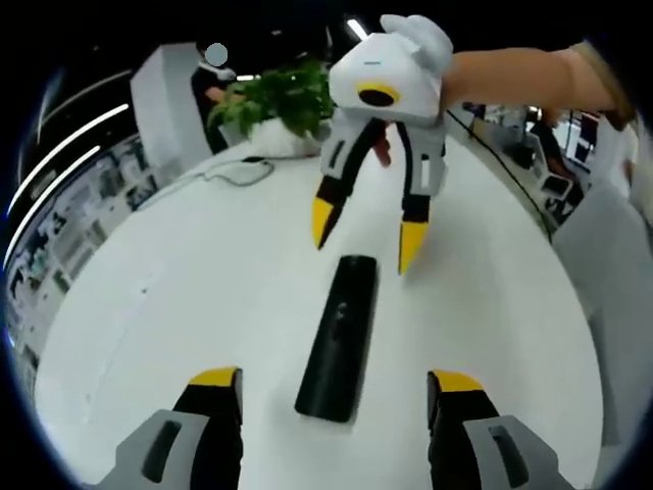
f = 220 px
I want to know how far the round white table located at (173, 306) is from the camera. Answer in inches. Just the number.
8.0
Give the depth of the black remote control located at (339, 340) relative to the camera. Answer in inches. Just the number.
6.1
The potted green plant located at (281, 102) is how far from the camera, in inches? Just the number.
15.8
